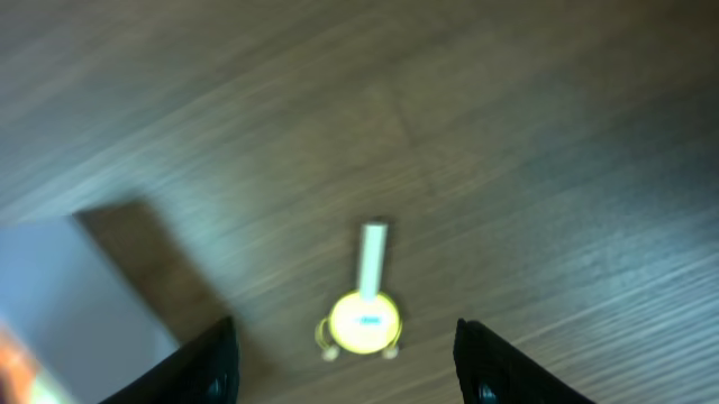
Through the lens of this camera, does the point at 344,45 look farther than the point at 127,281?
No

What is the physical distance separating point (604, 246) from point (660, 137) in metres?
0.08

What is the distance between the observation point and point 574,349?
27.4cm

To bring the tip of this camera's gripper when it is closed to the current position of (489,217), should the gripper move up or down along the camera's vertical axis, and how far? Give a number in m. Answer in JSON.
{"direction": "up", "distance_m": 0.023}

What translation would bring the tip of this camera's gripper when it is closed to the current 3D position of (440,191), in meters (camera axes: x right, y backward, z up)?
(0.062, -0.170, 0.042)

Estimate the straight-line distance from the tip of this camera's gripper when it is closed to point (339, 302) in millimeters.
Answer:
182

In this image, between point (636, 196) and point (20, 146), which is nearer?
point (636, 196)

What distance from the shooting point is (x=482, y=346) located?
77mm

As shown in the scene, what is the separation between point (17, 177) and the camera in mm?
283

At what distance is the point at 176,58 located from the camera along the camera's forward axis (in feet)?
0.87

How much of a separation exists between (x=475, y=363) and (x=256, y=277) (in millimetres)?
227

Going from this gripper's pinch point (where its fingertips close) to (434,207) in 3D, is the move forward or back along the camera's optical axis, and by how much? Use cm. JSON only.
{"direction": "forward", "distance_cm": 17.2}

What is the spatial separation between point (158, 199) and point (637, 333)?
37.6cm

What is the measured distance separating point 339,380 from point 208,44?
0.27 meters

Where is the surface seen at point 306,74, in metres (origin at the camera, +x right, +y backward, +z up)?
(-0.036, -0.260, 0.090)

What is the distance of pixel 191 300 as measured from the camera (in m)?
0.29

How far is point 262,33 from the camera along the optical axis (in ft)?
0.85

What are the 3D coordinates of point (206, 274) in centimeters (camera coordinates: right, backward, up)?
(-11.7, -28.4, -5.8)

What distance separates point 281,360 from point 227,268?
0.09 meters

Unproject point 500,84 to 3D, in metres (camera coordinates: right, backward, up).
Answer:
(0.101, -0.253, 0.081)

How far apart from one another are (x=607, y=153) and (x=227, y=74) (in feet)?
0.91

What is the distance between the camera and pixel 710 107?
24.7 centimetres

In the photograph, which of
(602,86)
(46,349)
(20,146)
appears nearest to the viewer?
(46,349)

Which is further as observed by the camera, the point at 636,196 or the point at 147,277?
the point at 147,277

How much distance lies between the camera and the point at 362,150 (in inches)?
10.42

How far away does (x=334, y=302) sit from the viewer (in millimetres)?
281

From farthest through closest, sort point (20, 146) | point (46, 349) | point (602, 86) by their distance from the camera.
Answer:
point (20, 146)
point (602, 86)
point (46, 349)
